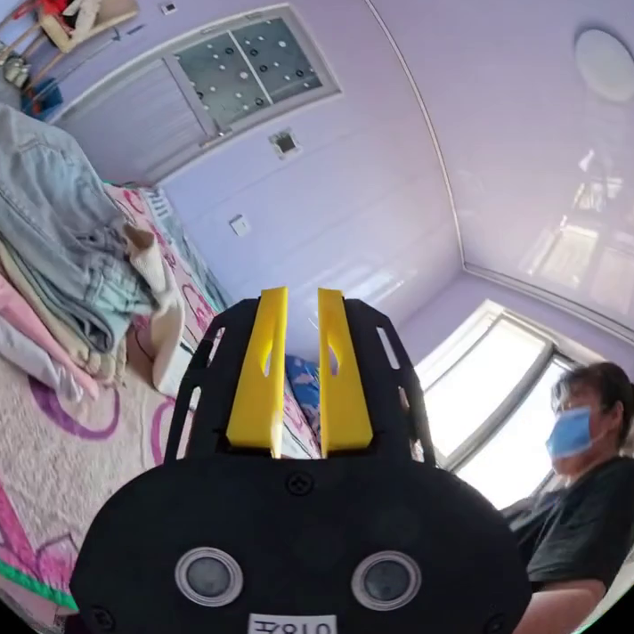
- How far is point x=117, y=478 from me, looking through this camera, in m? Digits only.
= 0.18
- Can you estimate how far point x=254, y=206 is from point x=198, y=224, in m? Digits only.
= 0.39
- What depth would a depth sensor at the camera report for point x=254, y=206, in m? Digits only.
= 1.50
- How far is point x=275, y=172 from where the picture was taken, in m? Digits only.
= 1.46
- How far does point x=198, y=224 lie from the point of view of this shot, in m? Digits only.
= 1.41
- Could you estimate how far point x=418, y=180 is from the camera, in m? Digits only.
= 1.90
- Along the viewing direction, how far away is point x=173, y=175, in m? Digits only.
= 1.22
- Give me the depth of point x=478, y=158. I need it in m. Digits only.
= 1.58
